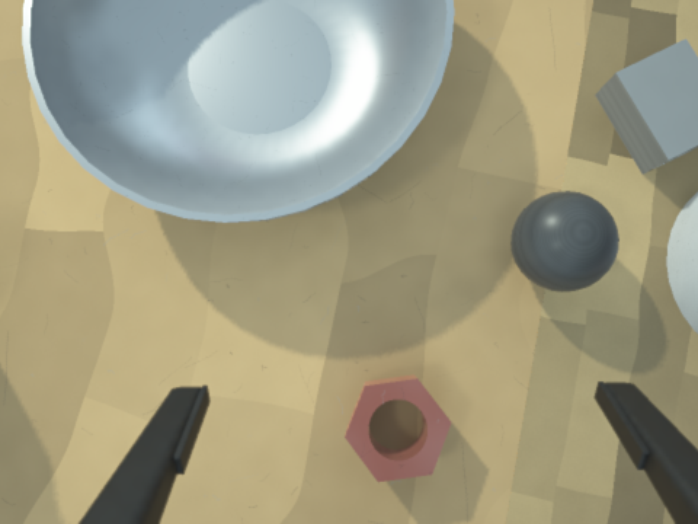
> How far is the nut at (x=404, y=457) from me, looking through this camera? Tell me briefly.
The camera depth at the nut at (x=404, y=457) is 21.2 centimeters.
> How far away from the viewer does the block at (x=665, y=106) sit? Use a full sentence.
In camera coordinates, the block at (x=665, y=106) has a depth of 22.3 centimeters.
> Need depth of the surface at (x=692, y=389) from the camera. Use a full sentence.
From where the picture was taken, the surface at (x=692, y=389) is about 22.7 centimeters away.
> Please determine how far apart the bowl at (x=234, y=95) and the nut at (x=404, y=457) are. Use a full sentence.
The bowl at (x=234, y=95) and the nut at (x=404, y=457) sit about 18.4 centimeters from each other.
